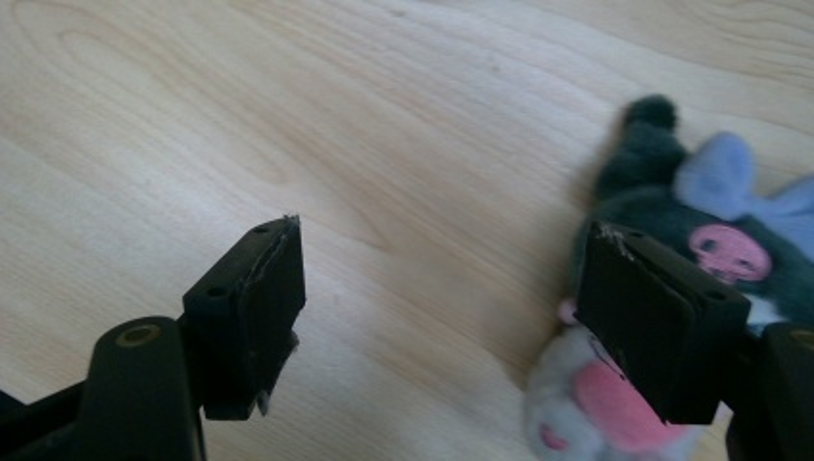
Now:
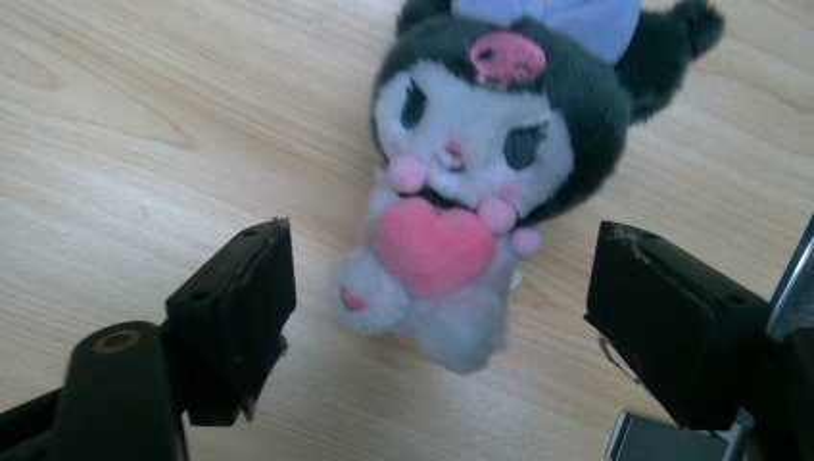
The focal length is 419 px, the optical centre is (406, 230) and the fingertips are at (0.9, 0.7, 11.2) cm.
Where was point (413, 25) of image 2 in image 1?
[621, 187]
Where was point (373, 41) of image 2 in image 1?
[564, 179]
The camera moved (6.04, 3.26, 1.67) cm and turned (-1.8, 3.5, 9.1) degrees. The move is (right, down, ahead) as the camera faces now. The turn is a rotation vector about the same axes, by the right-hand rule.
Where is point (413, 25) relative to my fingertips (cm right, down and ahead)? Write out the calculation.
Match in image 1: (621, 187)
Lens distortion: small
Corrected for the turn = (621, 187) rotated by (1.8, -3.5, -9.1) degrees = (580, 144)
Parallax in x = 580 − 413 = 167 px
Pixels from centre = 580 − 406 = 174 px
Depth = (focal length × move right − pixels from centre × move ahead) / parallax = (419 × 6.04 − 174 × 1.67) / 167 = (2530.76 − 290.58) / 167 = 2240.18 / 167 = 13.4 cm
Right of the camera = (x − centre x) × depth / focal length = (413 − 406) × 13.4 / 419 = 0.2 cm
Down from the camera = (y − centre y) × depth / focal length = (25 − 230) × 13.4 / 419 = -6.6 cm
From the fingertips = (right, down, depth) − fingertips = (0.2, -6.6, 13.4) − (0.9, 0.7, 11.2) = (-0.7, -7.3, 2.2) cm
Between the fingers? no
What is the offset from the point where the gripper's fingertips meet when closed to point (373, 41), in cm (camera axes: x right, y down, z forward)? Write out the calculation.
Match in image 1: (564, 179)
Lens distortion: small
Corrected for the turn = (564, 179) rotated by (1.8, -3.5, -9.1) degrees = (525, 145)
Parallax in x = 525 − 373 = 152 px
Pixels from centre = 525 − 406 = 119 px
Depth = (focal length × move right − pixels from centre × move ahead) / parallax = (419 × 6.04 − 119 × 1.67) / 152 = (2530.76 − 198.73) / 152 = 2332.03 / 152 = 15.3 cm
Right of the camera = (x − centre x) × depth / focal length = (373 − 406) × 15.3 / 419 = -1.2 cm
Down from the camera = (y − centre y) × depth / focal length = (41 − 230) × 15.3 / 419 = -6.9 cm
From the fingertips = (right, down, depth) − fingertips = (-1.2, -6.9, 15.3) − (0.9, 0.7, 11.2) = (-2.1, -7.6, 4.1) cm
Between the fingers? no
